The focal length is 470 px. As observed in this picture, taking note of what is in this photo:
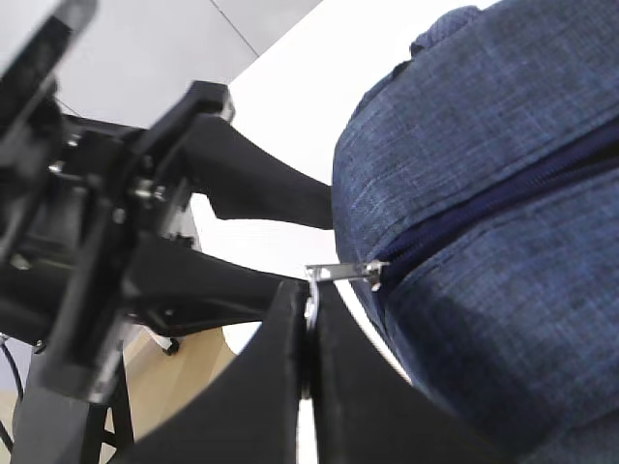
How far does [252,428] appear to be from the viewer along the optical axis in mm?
62

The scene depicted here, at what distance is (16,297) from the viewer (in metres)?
0.492

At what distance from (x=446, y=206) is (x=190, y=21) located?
1078 millimetres

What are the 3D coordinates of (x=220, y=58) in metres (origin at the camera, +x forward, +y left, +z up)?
(1.138, 0.219, 0.373)

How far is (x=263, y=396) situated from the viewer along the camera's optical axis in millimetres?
71

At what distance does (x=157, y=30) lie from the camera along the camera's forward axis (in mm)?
1057

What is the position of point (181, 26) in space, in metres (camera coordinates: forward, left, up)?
(1.064, 0.290, 0.419)

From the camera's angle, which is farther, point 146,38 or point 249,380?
point 146,38

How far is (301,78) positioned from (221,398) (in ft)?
1.951

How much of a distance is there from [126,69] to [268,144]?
68.0 centimetres

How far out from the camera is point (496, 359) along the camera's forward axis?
10.6 cm

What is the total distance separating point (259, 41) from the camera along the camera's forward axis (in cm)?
112.7

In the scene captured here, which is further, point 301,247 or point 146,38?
point 146,38

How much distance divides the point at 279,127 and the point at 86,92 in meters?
0.727

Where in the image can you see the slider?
[374, 270]

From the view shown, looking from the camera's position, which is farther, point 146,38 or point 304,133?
point 146,38

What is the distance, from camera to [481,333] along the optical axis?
10.9 centimetres

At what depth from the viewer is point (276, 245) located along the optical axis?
1.594 feet
